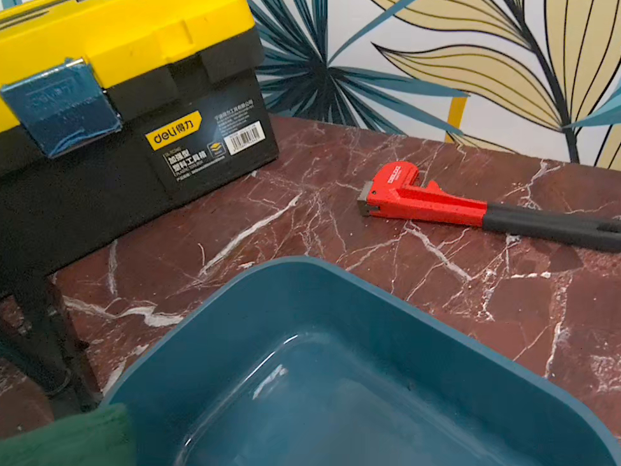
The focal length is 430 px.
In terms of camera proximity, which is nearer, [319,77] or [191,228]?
[191,228]

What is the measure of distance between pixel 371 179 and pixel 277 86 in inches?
10.54

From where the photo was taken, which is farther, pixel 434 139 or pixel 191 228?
pixel 434 139

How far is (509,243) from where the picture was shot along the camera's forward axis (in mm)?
328

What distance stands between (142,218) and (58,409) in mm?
216

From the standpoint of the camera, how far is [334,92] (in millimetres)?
579

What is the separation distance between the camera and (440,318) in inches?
11.65

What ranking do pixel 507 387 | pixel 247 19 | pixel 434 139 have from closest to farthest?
pixel 507 387
pixel 247 19
pixel 434 139

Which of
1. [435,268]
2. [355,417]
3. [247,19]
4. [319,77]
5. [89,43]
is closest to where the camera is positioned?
[355,417]

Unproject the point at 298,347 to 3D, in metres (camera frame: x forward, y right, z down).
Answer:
(0.306, -0.007, 0.078)

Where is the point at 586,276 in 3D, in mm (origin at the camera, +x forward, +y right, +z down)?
(284, 201, 29)

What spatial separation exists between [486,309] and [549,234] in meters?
0.083

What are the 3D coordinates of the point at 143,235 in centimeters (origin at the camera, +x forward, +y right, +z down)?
(47.9, -17.0, 0.5)

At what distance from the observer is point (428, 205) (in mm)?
370

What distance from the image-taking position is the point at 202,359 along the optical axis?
0.913ft

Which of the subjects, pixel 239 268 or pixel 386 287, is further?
pixel 239 268

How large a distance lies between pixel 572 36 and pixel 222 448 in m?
0.408

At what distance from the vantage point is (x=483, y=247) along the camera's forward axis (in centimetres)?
33.4

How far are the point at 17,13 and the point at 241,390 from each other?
41.3 cm

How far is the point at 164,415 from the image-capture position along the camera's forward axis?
26.4cm

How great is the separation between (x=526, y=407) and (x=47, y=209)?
43.3 cm

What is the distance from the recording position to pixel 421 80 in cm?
48.2

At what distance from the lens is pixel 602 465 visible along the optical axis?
0.504 ft
